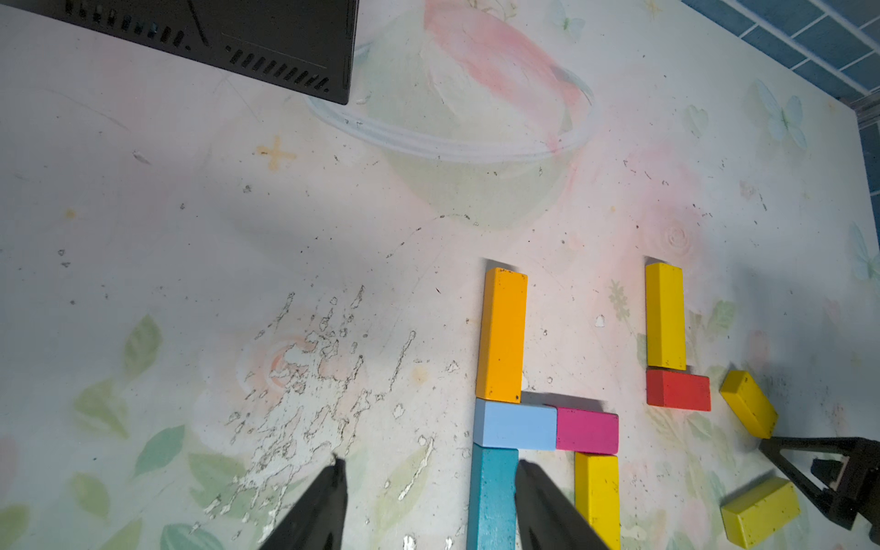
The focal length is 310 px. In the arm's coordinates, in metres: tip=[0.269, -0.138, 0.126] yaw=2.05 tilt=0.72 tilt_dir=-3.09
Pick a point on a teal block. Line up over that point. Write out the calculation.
Teal block: at (492, 496)
Spot straight below the gripper: (373, 400)
Gap right in the picture ≈ 0.079 m
Gap up in the picture ≈ -0.060 m
Picture right, in the arm's axes = (cos(yaw), sin(yaw)) = (cos(2.05), sin(2.05)) = (-0.461, 0.887)
Picture up, in the arm's axes = (-sin(yaw), cos(yaw)) = (-0.887, -0.461)
Move = gap right × picture right + gap up × picture up = 0.079 × (-0.461, 0.887) + (-0.060) × (-0.887, -0.461) = (0.017, 0.098) m
Target = tip + move = (0.269, -0.138) + (0.017, 0.098) = (0.286, -0.040) m
Length of the move = √(0.017² + 0.098²) = 0.099 m
Lined up already (within 0.02 m)? 0.099 ≥ 0.02, so no
